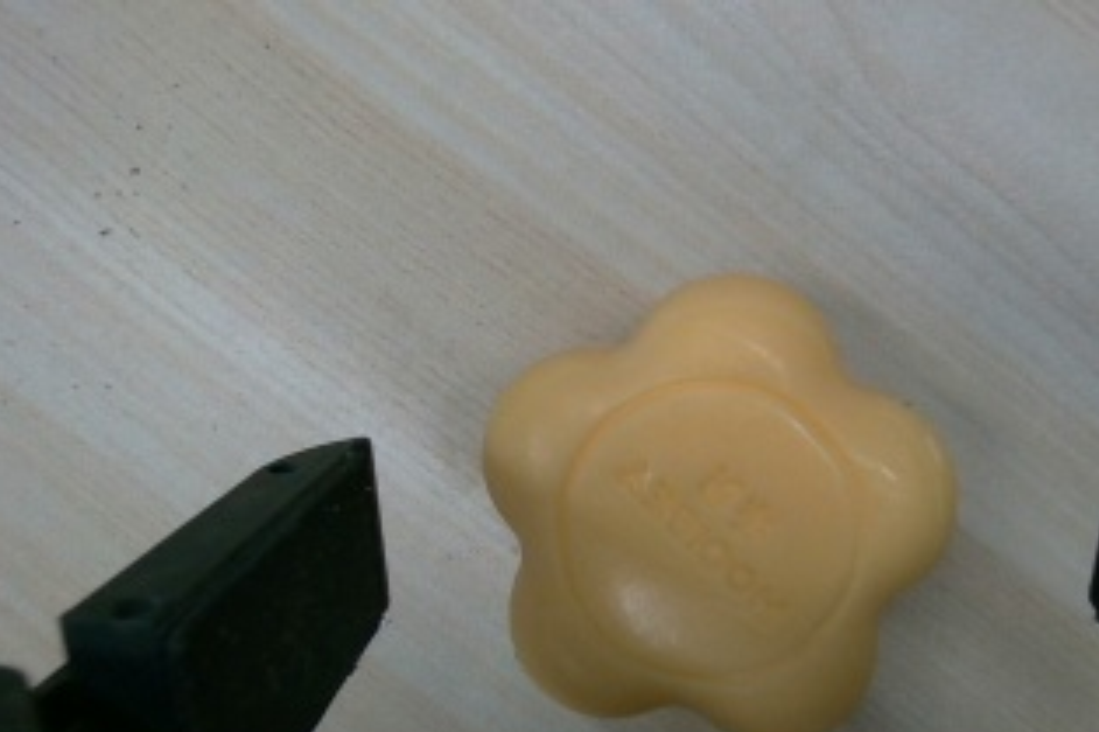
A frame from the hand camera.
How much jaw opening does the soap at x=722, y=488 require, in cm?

6.1 centimetres

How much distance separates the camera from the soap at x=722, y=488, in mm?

96 millimetres

